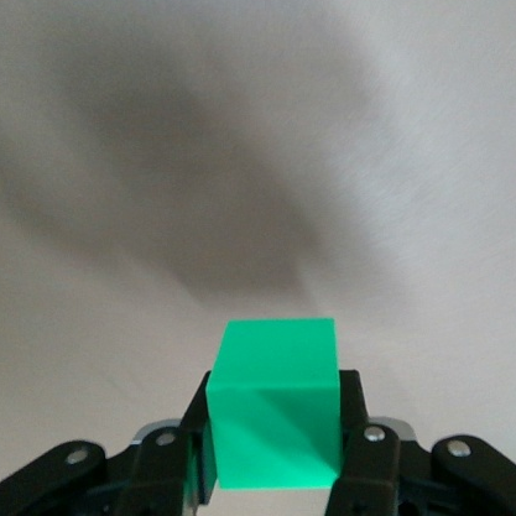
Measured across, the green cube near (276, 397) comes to 0.03 metres.
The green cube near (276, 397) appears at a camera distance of 0.13 metres.
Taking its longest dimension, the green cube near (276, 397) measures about 0.05 metres.
